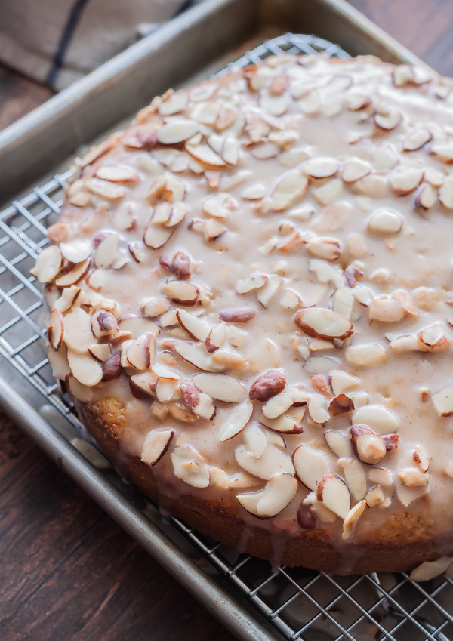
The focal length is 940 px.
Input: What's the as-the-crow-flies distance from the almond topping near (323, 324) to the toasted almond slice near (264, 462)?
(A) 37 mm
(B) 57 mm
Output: (B) 57 mm
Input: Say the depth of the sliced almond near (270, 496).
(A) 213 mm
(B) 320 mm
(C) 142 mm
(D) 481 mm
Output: (B) 320 mm
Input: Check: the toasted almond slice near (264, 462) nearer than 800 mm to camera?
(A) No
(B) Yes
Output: (B) Yes
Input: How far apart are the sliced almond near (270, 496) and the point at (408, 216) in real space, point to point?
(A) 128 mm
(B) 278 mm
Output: (A) 128 mm
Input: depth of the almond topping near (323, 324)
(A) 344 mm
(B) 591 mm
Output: (A) 344 mm
